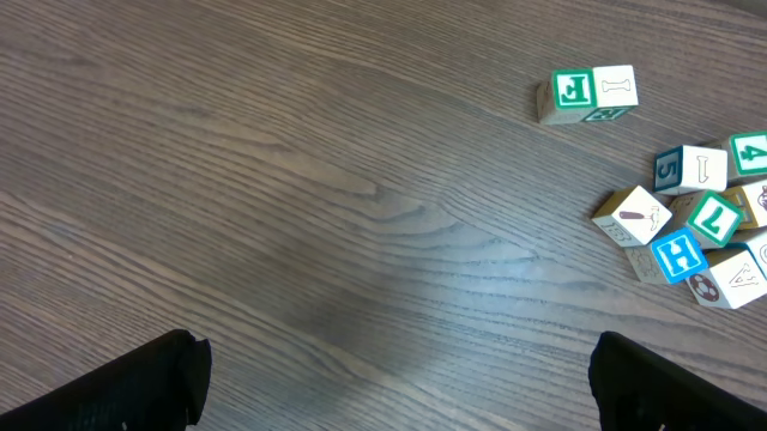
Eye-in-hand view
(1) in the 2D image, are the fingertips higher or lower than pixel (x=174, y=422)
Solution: Higher
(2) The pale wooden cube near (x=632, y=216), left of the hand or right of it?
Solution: Right
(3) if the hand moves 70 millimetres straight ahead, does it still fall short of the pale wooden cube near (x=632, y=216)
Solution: Yes
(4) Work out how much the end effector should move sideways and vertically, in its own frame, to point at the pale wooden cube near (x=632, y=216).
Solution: Right by 170 millimetres, then down by 44 millimetres
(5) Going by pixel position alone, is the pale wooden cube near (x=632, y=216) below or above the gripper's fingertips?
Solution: Above
